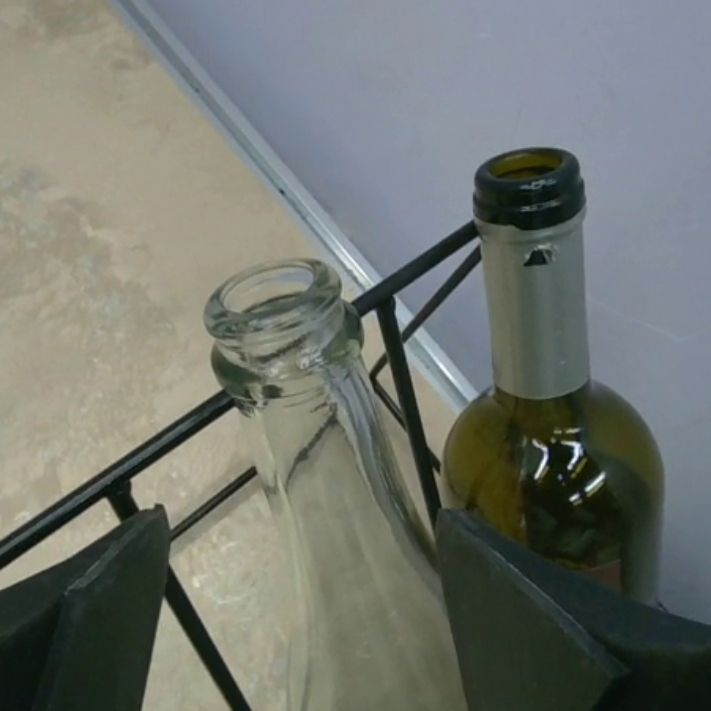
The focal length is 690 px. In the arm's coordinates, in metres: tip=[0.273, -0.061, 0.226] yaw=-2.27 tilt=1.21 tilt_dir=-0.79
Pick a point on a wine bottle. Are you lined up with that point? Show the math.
Wine bottle: at (554, 462)
Spot straight below the gripper: (208, 618)
Offset right in the image ≈ 0.086 m
Offset up in the image ≈ 0.028 m
Image right, in the arm's axes = (cos(yaw), sin(yaw)) = (cos(-2.27), sin(-2.27)) = (-0.644, -0.765)
Image up, in the arm's axes = (-sin(yaw), cos(yaw)) = (0.765, -0.644)
Move = offset right · image right + offset up · image up = 0.086 · (-0.644, -0.765) + 0.028 · (0.765, -0.644) = (-0.034, -0.084) m
New position = tip + move = (0.273, -0.061) + (-0.034, -0.084) = (0.239, -0.145) m
Distance to move = √((-0.034)² + (-0.084)²) = 0.091 m
Lined up (within 0.02 m)? 0.091 ≥ 0.02, so no
